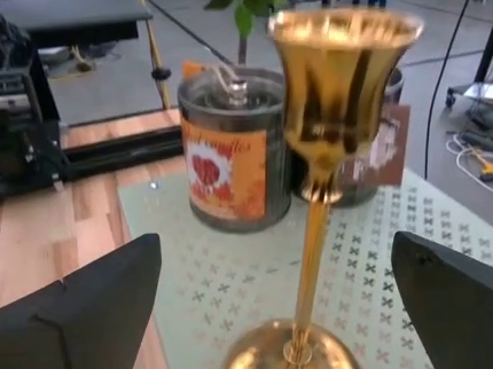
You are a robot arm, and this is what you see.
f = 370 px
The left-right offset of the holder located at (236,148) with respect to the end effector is 1.5 cm left.
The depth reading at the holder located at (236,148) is 21.9 cm.
